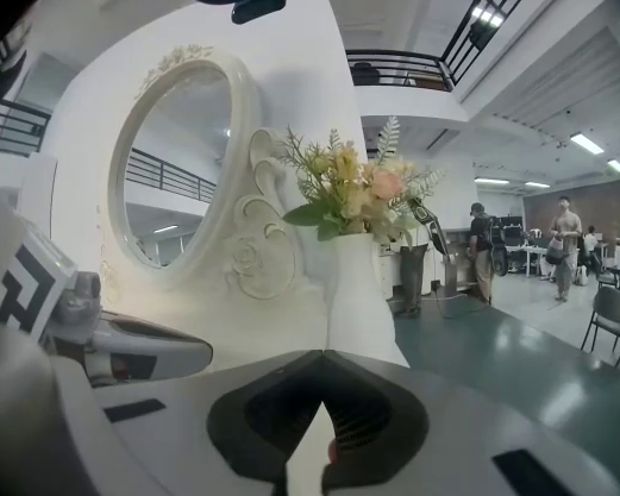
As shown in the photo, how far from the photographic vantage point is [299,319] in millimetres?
297

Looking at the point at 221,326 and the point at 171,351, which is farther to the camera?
the point at 221,326

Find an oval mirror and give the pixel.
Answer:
(171, 175)

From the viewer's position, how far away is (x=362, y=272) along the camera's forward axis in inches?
9.08

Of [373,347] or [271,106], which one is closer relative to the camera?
[373,347]

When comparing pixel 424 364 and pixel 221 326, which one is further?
pixel 424 364

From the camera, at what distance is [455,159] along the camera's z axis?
267.9 centimetres

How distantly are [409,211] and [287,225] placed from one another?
0.622ft

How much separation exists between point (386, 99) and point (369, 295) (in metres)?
2.40

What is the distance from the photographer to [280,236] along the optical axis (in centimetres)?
30.0

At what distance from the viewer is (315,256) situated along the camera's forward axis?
1.043 feet

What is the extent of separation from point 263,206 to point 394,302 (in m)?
2.55

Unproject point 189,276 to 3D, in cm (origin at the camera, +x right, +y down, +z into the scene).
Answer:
(-24.1, 5.3, 32.6)

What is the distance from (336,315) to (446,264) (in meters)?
3.36

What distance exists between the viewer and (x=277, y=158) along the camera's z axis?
12.19 inches

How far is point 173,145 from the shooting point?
2859 mm

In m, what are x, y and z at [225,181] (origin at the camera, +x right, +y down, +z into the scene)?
(-0.152, -0.120, 0.305)

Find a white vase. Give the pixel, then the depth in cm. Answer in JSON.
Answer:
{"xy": [358, 287], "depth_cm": 23.1}

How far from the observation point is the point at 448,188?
8.917 ft
